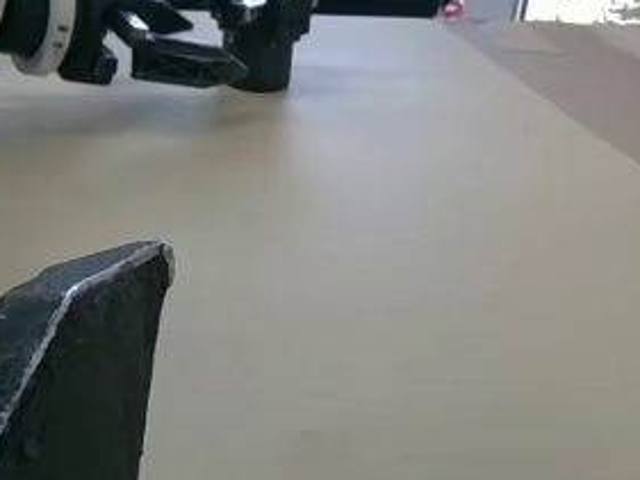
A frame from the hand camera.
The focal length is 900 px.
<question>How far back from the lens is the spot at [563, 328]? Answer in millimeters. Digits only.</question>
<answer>373</answer>
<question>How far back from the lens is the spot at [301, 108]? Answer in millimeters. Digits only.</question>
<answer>565</answer>
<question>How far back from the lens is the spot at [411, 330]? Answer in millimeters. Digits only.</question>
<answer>362</answer>
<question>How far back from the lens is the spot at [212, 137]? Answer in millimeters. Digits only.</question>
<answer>507</answer>
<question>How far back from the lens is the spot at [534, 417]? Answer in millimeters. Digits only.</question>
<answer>321</answer>
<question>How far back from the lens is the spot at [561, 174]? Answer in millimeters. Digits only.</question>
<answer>520</answer>
